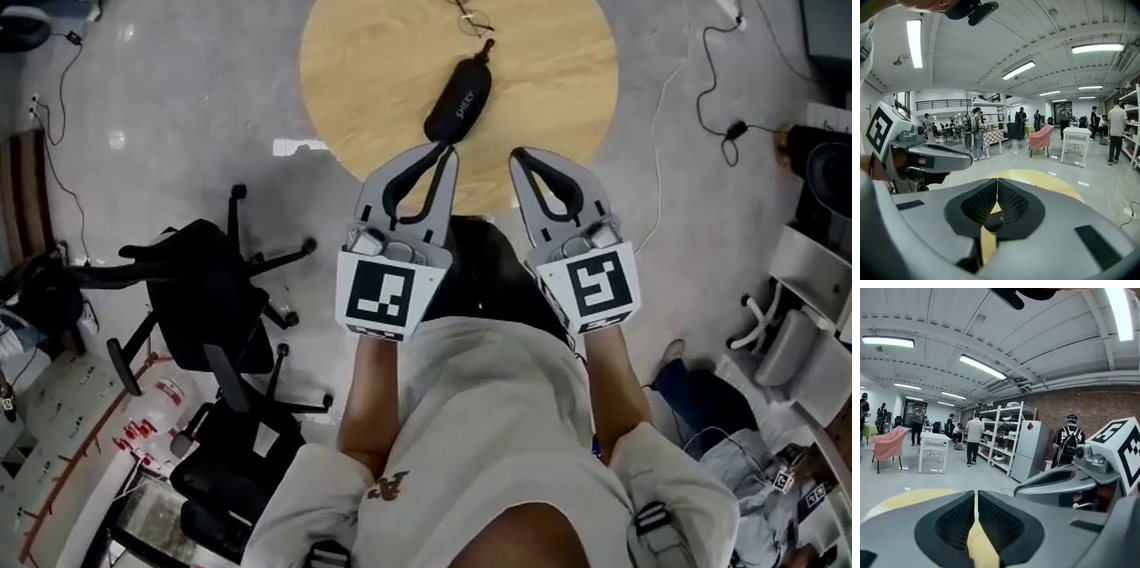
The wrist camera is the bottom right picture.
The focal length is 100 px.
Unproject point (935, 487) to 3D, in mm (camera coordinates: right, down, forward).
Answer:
(-1042, 995, 1349)

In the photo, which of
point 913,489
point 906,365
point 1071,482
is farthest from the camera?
point 906,365

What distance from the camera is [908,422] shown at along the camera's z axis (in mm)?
4660

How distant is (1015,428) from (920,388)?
4304mm

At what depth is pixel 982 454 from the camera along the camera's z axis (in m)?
3.895

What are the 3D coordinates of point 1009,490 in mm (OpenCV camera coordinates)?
(244, 1281, 1975)

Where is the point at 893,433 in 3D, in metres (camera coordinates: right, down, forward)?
(-2.264, 0.059, 1.554)

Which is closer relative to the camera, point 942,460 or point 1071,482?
point 1071,482

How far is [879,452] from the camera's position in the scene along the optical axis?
1.040 m

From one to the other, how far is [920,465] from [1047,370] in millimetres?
3677

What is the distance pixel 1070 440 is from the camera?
1.517 meters

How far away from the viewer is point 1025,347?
6.358ft

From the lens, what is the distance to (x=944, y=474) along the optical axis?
6.161 ft

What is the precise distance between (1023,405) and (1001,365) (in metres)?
1.236

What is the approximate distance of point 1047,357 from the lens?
2097 mm

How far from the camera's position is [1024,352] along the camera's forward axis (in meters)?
2.086

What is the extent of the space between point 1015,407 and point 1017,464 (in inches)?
59.31

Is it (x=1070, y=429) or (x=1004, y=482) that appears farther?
(x=1004, y=482)

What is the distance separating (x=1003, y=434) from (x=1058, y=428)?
4.716 ft

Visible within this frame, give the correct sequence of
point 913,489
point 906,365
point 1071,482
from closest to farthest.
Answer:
point 1071,482 → point 913,489 → point 906,365

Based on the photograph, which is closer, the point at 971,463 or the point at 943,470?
the point at 943,470

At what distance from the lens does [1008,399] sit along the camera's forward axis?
4.172m

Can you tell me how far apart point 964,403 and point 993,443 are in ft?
11.375
